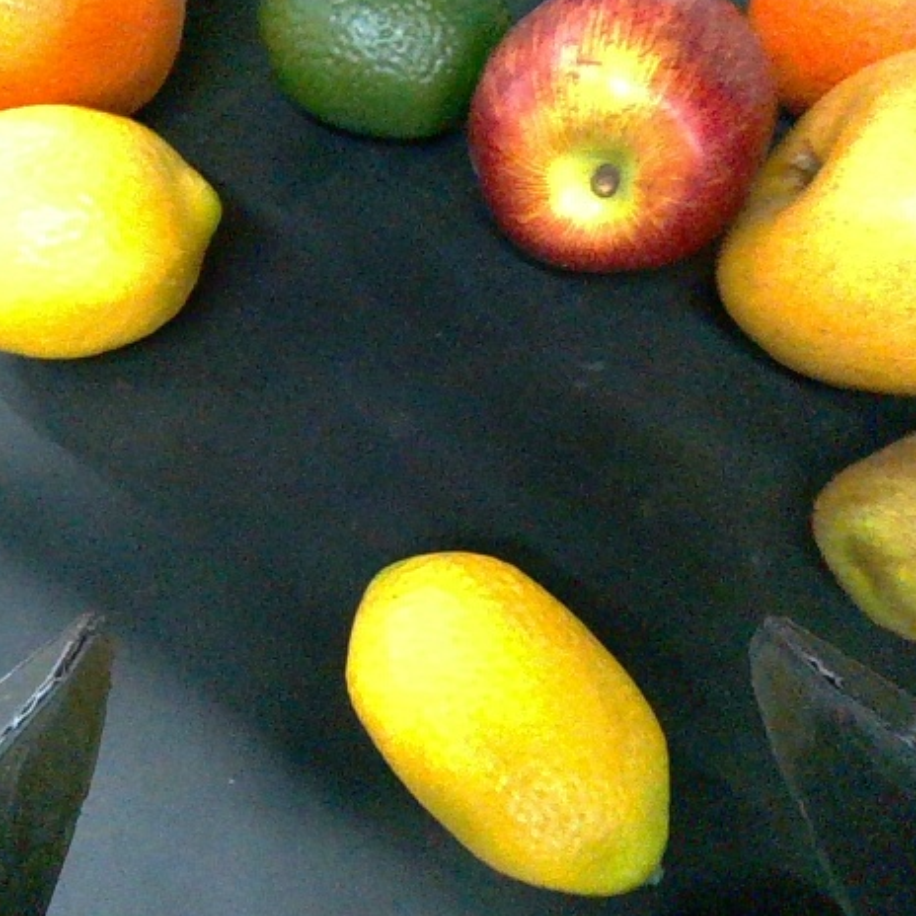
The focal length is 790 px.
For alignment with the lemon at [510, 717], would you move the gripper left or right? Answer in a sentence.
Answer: The lateral correction needed for the lemon at [510, 717] is to the right.
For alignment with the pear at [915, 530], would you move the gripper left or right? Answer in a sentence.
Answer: The lateral correction needed for the pear at [915, 530] is to the right.
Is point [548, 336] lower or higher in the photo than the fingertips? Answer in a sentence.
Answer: Point [548, 336] is higher in the photo.
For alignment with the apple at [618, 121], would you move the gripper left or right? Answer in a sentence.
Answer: The lateral correction needed for the apple at [618, 121] is to the right.
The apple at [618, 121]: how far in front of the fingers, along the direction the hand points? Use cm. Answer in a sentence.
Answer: Counting only the direction the gripper points, the apple at [618, 121] is ahead of the jaw tips by 13.5 cm.
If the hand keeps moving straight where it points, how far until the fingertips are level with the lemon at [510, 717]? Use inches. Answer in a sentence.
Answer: The axial distance from the jaws to the lemon at [510, 717] is 1.3 in.
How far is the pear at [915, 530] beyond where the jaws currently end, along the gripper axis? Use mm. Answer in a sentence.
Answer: In the pointing direction, the distance still to close between the jaws and the pear at [915, 530] is 74 mm.
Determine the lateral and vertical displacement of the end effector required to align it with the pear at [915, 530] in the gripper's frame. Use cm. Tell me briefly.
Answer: Go 12.0 cm to the right and 3.3 cm down.
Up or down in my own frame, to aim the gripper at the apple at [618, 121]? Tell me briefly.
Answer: Move up.
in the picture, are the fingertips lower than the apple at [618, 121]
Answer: Yes.
